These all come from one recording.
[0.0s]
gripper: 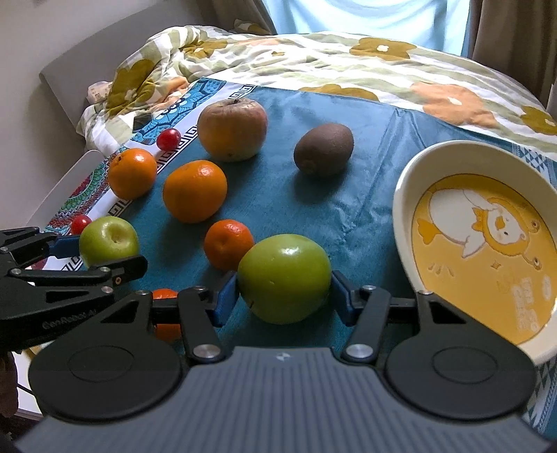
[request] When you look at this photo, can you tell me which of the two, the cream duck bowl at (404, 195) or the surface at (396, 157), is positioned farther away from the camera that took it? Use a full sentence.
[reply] Between the cream duck bowl at (404, 195) and the surface at (396, 157), the object deeper in the scene is the surface at (396, 157).
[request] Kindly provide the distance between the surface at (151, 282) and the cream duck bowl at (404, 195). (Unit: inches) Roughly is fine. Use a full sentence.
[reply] The estimated distance from the cream duck bowl at (404, 195) to the surface at (151, 282) is 8 inches.
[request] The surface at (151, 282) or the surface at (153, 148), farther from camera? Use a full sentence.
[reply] Of the pair the surface at (151, 282) and the surface at (153, 148), the one farther out is the surface at (153, 148).
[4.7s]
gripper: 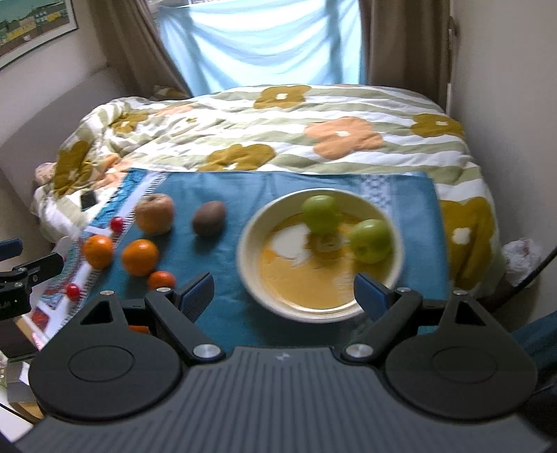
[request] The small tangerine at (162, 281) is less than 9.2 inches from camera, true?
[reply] Nope
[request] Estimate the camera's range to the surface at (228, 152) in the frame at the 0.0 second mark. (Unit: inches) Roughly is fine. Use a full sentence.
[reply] The estimated depth of the surface at (228, 152) in the frame at the 0.0 second mark from the camera is 9 inches.
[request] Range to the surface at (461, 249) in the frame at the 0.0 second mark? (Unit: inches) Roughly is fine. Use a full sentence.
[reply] In camera coordinates, the surface at (461, 249) in the frame at the 0.0 second mark has a depth of 6 inches.
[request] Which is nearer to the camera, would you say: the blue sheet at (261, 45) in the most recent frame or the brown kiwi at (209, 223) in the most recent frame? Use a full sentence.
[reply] When the blue sheet at (261, 45) in the most recent frame and the brown kiwi at (209, 223) in the most recent frame are compared by distance to the camera, the closer is the brown kiwi.
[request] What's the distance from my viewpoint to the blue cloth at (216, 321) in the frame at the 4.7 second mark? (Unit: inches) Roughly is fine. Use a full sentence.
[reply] Along the camera's viewing axis, the blue cloth at (216, 321) in the frame at the 4.7 second mark is 11 inches out.
